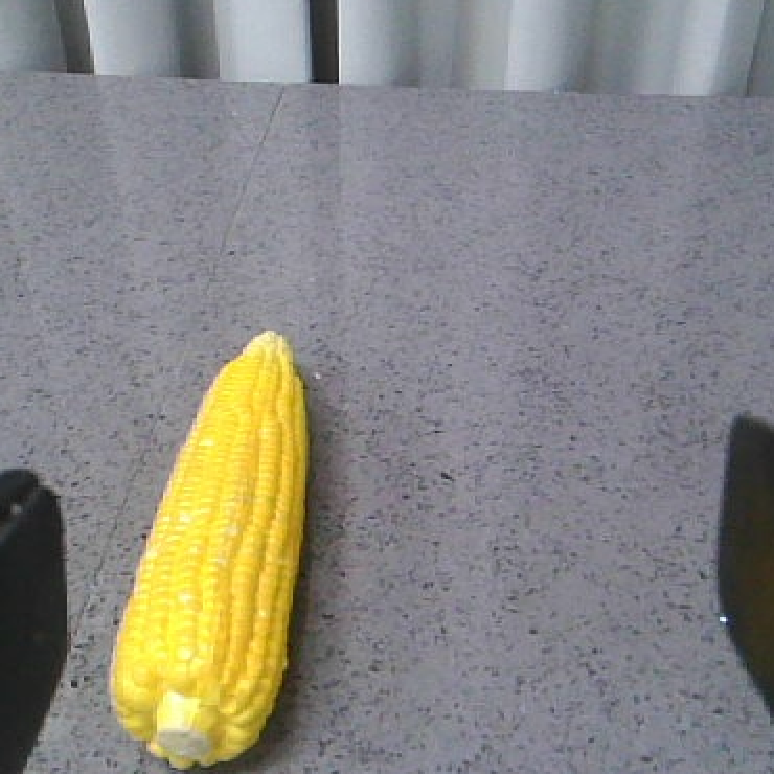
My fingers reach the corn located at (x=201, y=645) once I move 5.4 centimetres left, 13.5 centimetres down and 13.7 centimetres forward.
